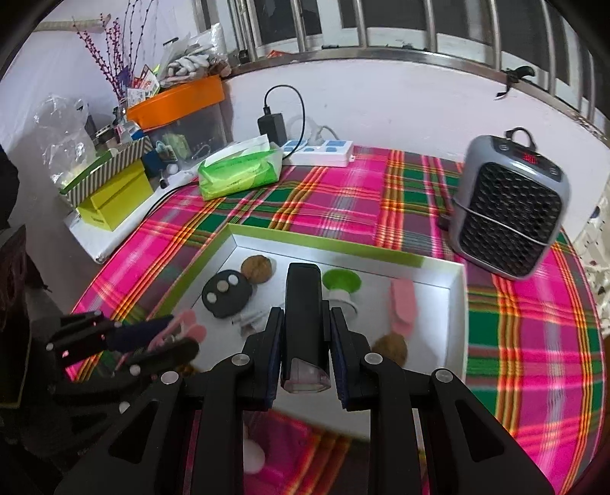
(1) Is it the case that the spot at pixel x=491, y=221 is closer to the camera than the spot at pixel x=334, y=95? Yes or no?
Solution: yes
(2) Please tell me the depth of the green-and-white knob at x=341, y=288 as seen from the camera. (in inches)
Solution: 7.1 in
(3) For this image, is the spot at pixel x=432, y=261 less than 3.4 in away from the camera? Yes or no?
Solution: no
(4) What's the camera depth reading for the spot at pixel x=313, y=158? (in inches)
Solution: 15.3 in
